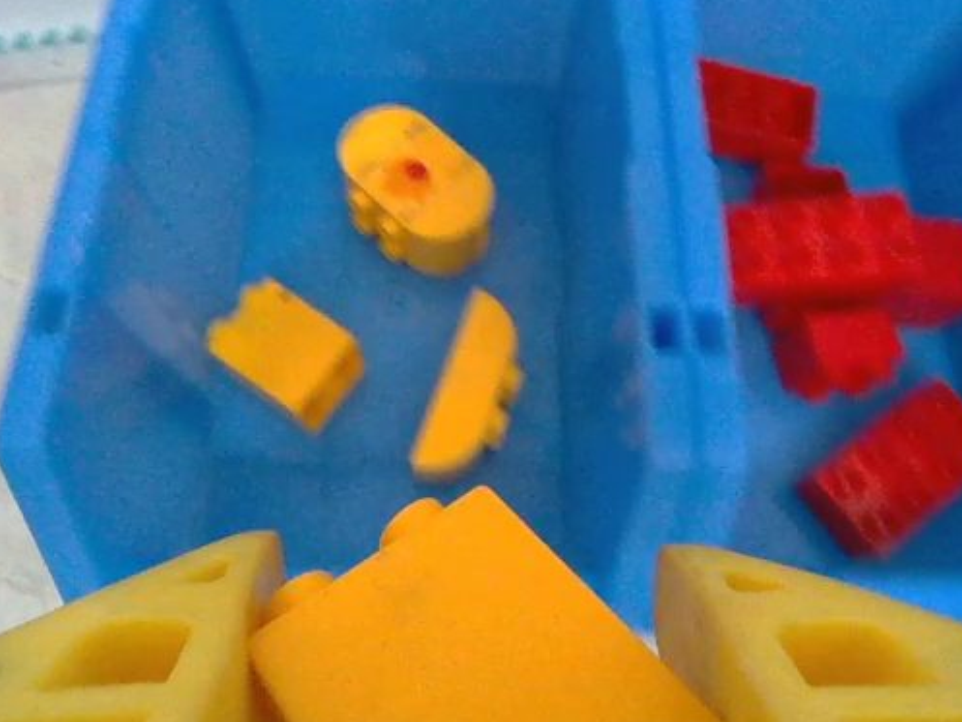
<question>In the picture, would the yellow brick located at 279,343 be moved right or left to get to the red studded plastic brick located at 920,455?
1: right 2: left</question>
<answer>1</answer>
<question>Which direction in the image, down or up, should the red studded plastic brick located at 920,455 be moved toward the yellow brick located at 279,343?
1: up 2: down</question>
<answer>1</answer>
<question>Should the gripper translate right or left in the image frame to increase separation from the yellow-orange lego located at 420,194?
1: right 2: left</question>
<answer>1</answer>
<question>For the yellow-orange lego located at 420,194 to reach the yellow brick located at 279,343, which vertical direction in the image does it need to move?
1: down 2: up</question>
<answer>1</answer>
